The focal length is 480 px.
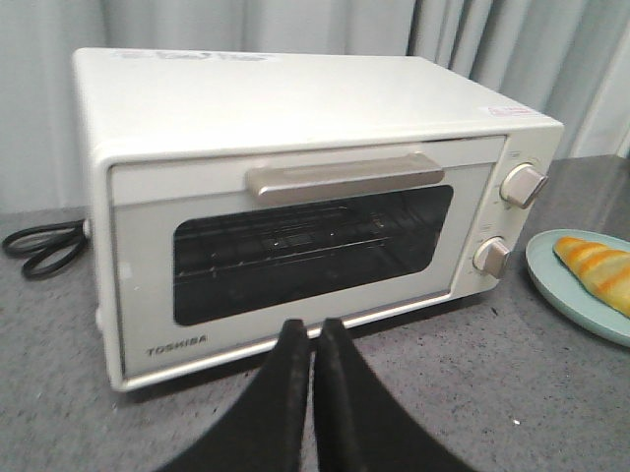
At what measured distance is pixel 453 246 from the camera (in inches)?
16.78

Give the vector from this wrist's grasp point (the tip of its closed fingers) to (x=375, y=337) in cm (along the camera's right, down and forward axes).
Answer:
(5.5, 7.8, 32.8)

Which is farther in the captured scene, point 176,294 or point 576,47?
point 576,47

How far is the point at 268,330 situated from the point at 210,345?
0.148 feet

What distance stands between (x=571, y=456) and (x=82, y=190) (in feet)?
1.762

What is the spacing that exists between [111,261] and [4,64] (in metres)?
0.316

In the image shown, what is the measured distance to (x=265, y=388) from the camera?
0.264ft

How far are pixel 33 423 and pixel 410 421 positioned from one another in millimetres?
350

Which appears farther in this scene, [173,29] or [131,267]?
[173,29]

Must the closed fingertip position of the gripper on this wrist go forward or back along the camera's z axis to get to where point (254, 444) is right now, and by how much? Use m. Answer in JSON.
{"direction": "back", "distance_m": 0.051}

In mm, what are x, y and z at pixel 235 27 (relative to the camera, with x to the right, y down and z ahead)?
(-91, -217, 558)

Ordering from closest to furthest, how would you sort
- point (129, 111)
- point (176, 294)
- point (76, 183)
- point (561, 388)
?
1. point (129, 111)
2. point (176, 294)
3. point (561, 388)
4. point (76, 183)

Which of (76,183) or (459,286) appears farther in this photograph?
(76,183)

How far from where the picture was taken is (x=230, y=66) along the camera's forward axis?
1.338ft

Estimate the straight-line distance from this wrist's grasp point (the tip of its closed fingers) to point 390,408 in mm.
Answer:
42

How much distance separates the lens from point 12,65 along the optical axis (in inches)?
18.77

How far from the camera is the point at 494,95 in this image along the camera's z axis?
0.439 metres

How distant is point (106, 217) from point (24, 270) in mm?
246

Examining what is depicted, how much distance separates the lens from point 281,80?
1.296 ft

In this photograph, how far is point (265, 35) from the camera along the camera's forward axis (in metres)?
0.568

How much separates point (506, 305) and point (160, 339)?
0.354m

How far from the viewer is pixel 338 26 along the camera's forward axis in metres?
0.592

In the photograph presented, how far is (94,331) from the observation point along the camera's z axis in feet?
1.341

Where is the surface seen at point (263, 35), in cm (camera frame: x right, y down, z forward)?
(-6.1, -21.1, 56.9)

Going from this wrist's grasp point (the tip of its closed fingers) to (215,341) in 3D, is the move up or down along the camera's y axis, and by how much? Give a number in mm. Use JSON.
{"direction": "down", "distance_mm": 58}

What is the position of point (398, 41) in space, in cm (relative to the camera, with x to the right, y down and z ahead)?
(11.0, -23.3, 65.1)

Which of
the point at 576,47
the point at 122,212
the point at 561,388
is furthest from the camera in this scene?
the point at 576,47
